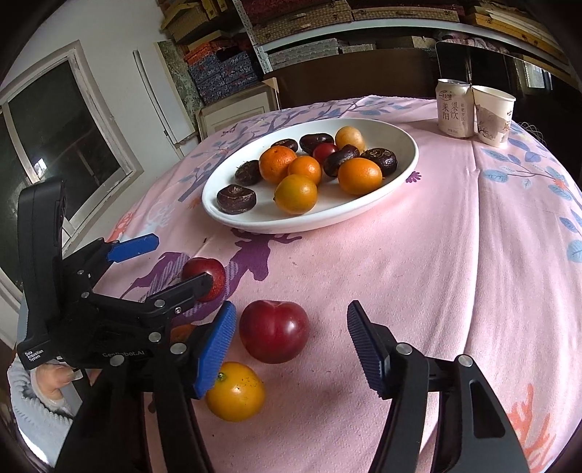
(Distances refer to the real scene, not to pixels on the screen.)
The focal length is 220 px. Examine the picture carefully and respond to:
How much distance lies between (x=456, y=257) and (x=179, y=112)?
1.69 meters

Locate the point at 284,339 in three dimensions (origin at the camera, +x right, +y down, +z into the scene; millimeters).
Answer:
(-4, 48, 110)

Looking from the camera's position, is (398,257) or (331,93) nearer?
(398,257)

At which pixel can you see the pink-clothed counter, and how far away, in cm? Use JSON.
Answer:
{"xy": [455, 255], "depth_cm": 13.5}

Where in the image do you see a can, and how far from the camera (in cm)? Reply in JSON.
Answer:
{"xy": [453, 108], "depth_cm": 21.3}

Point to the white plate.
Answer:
[407, 153]

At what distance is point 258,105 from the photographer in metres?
1.08

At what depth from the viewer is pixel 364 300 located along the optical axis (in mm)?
141

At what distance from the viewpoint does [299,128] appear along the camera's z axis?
328 millimetres

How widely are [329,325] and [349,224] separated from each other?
9.2 centimetres

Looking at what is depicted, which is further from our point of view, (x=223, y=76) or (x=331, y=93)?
(x=223, y=76)

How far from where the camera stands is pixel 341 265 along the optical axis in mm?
167

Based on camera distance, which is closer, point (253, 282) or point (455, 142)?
point (253, 282)

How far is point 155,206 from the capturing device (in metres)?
0.37

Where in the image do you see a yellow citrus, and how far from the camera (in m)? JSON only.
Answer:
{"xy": [235, 391], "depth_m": 0.094}

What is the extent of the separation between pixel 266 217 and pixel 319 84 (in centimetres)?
109.5

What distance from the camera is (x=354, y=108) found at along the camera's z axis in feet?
1.33

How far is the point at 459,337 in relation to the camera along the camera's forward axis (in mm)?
98

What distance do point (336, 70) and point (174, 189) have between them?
39.22 inches

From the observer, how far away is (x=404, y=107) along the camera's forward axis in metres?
0.36

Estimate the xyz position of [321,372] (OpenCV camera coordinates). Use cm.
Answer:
(1.7, 7.3, 11.7)
